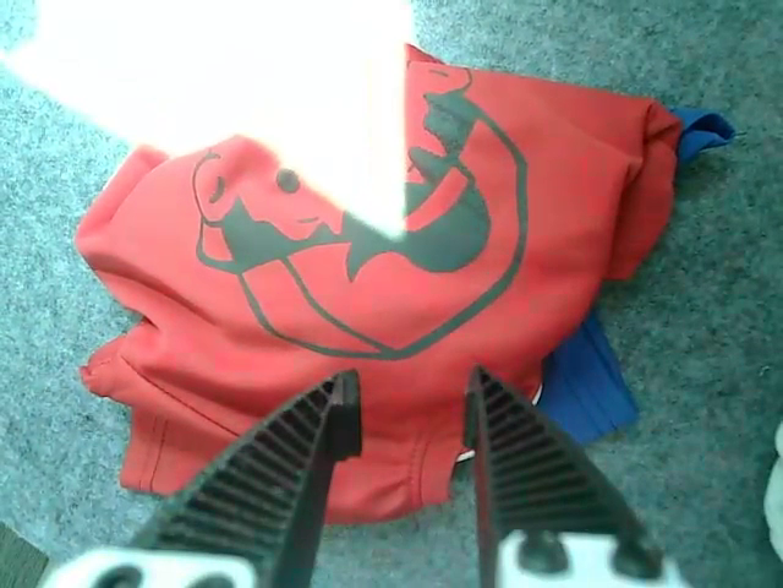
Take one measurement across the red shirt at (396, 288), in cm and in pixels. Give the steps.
True size ≈ 21.6 cm
Opposite edges: (77, 234), (580, 319)
Size in pixels = sqrt((580 - 77)^2 + (319 - 234)^2) = 510 px
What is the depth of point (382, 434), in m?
0.232
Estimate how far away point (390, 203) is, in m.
0.213
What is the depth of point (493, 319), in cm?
20.3
